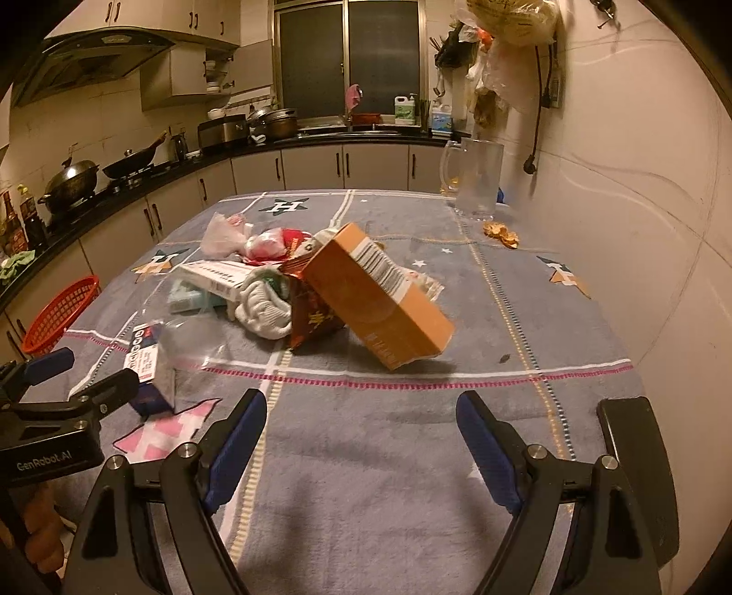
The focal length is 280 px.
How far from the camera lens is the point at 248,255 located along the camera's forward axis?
0.29m

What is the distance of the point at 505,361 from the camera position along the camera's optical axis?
0.21 m

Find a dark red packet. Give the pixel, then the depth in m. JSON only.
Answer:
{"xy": [316, 321], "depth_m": 0.205}

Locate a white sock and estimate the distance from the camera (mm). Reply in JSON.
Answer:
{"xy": [268, 309], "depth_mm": 212}

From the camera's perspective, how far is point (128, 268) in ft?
1.12

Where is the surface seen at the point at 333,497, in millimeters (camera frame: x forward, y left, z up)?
(131, 15, -100)

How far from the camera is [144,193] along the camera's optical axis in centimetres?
83.8

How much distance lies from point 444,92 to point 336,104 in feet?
2.59

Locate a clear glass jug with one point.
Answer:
[476, 179]

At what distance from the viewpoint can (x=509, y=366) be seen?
20.2 centimetres

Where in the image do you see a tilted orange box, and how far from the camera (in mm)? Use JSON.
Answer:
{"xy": [378, 302], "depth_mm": 173}

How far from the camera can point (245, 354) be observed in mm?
216

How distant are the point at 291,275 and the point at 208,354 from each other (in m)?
0.10

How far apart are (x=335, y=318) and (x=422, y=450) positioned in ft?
0.38

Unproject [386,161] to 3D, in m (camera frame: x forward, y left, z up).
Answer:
(1.366, -0.142, 0.846)

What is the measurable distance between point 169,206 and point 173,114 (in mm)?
1047

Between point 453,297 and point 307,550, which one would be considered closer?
point 307,550

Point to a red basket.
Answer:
[60,316]

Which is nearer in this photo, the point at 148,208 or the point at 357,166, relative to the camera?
the point at 148,208

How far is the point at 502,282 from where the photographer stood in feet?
0.98

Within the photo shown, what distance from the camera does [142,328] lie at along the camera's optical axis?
0.19 m

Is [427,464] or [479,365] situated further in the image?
[479,365]
